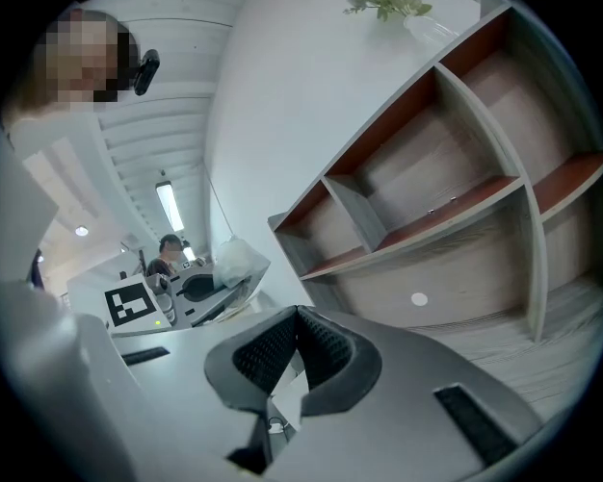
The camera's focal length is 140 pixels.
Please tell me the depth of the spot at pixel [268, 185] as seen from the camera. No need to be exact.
71 cm.
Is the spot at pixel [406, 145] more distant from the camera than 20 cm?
Yes.
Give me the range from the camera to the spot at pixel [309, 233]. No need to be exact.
60 cm.
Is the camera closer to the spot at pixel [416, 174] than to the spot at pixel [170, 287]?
No.
